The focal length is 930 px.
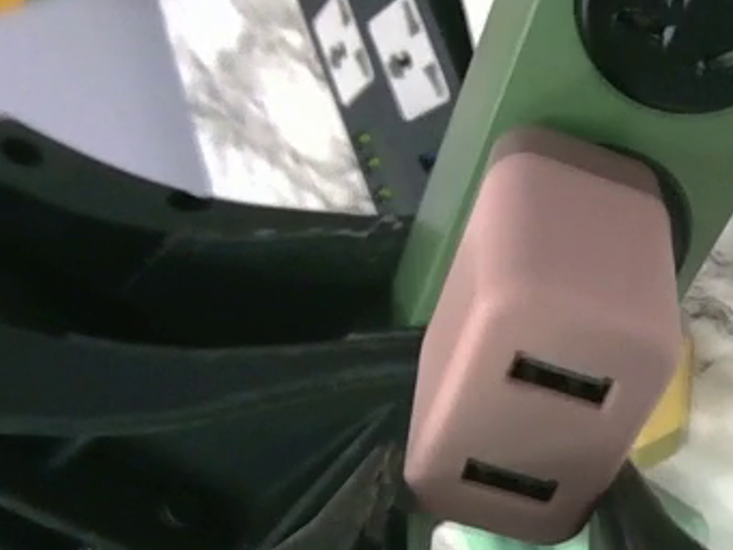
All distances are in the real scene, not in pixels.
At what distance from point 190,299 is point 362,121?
0.17 meters

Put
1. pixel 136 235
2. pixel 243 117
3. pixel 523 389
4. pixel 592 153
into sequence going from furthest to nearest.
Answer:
pixel 243 117
pixel 136 235
pixel 592 153
pixel 523 389

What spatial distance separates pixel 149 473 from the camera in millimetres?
176

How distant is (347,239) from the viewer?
19.3 cm

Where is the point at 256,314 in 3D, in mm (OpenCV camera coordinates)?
(-22, 9, 206)

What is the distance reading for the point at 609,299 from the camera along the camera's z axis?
0.10 metres

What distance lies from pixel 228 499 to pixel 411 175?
178 millimetres

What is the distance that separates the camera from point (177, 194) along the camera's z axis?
0.21 metres

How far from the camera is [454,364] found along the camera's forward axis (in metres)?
0.11

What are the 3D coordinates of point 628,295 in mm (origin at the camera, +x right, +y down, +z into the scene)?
(31, 2, 106)

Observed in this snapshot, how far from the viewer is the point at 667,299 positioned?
0.351ft

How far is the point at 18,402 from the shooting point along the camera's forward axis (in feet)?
0.52

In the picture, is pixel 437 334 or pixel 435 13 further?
pixel 435 13

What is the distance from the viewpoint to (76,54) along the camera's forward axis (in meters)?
0.68

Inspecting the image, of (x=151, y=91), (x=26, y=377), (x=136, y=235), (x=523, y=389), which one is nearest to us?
(x=523, y=389)

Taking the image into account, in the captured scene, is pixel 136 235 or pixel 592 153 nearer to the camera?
pixel 592 153

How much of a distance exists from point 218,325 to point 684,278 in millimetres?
104

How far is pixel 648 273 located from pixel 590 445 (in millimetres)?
22

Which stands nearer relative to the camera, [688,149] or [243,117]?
[688,149]

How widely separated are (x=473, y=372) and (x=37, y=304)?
0.12 metres

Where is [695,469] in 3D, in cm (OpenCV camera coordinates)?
(10.7, 6.4, 28.9)

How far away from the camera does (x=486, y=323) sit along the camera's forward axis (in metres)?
0.10
